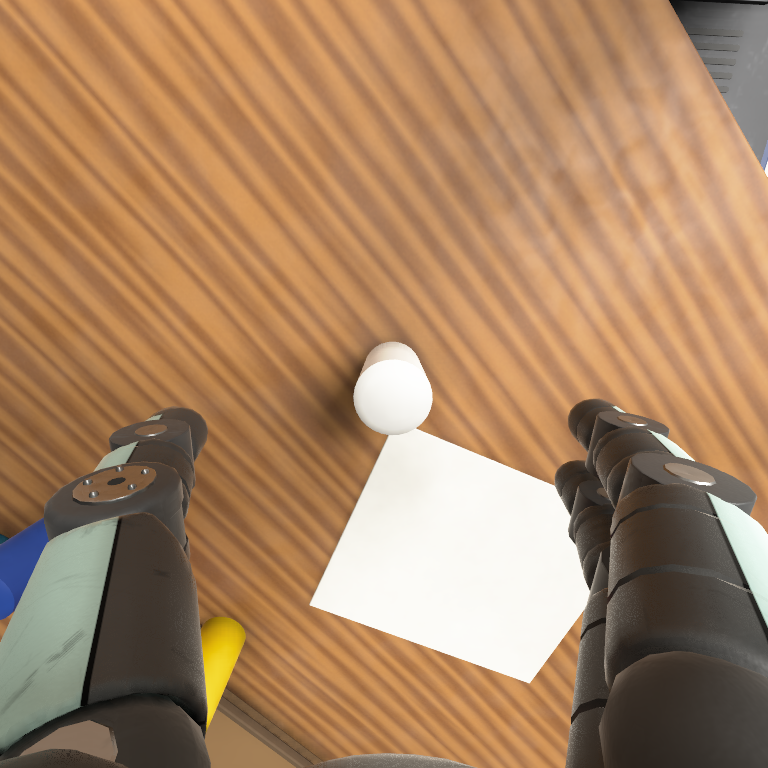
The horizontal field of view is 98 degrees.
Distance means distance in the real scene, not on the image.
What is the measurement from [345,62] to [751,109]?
90.2cm

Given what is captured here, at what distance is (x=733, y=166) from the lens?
0.261 m

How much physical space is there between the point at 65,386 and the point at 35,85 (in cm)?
24.2

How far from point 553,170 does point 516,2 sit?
0.373ft

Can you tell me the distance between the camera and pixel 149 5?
0.242 m

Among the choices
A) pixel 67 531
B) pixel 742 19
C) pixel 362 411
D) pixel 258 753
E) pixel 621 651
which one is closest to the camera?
pixel 621 651

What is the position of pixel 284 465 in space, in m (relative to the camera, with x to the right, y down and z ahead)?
(-0.099, 0.081, 0.333)

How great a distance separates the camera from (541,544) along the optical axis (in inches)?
13.65

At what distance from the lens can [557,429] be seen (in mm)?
318

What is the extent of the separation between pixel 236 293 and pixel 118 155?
0.135m

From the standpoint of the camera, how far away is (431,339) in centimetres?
29.9

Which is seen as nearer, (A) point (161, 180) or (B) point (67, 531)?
(B) point (67, 531)

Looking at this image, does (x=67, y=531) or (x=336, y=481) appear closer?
(x=67, y=531)

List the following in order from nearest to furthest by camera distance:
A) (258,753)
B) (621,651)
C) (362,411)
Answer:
1. (621,651)
2. (362,411)
3. (258,753)

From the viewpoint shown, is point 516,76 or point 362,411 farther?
point 516,76

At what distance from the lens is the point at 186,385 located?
1.030ft

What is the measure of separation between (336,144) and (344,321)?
0.450 ft

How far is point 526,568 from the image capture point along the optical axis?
354mm

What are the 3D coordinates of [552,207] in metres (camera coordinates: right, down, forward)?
(0.137, -0.143, 0.270)

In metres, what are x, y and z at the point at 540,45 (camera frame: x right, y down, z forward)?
(0.114, -0.247, 0.244)

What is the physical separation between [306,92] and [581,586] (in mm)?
528

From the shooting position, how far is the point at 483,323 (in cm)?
29.4

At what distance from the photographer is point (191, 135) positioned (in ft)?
0.861
